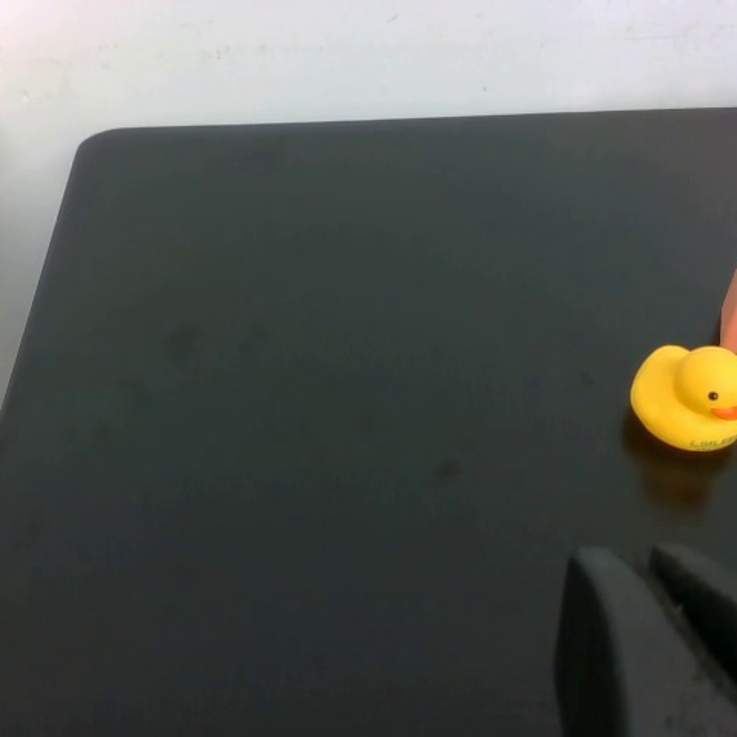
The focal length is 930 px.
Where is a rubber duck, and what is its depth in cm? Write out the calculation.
Position in the image: (691, 398)
Edges: (690, 350), (690, 449)
Size in pixels = 449 - 350 = 99 px
Physical size ≈ 4.5 cm
Depth = focal length × physical size / size in pixels = 930 × 4.5 / 99 = 42.3 cm
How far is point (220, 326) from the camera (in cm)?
50.9
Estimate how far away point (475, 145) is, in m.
0.665
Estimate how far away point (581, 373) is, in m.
0.475
